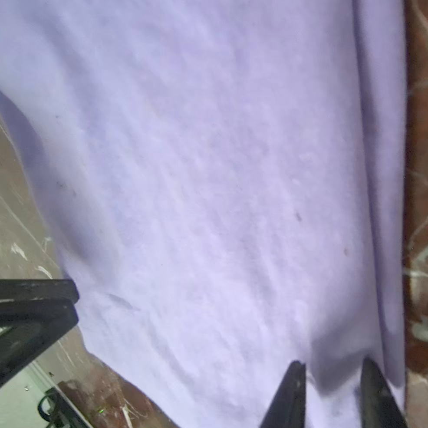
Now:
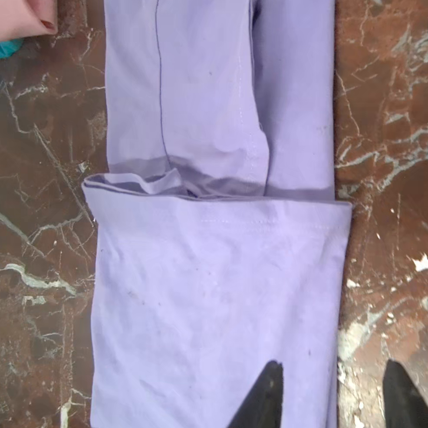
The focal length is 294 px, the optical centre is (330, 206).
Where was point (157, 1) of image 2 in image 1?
out of view
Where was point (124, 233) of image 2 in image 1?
[93, 303]
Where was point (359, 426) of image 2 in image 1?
out of view
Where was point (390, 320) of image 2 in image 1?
out of view
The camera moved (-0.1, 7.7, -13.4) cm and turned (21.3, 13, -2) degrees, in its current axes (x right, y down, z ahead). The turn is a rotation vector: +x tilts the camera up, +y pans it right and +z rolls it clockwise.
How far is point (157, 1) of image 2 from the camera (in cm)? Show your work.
Same point in image 1: out of view, so can't triangulate
Depth by eye ≈ 26.3 cm
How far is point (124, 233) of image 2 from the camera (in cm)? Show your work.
Same point in image 1: (93, 303)
Lens distortion: small, but non-square pixels can throw off triangulation
Depth by eye ≈ 23.9 cm
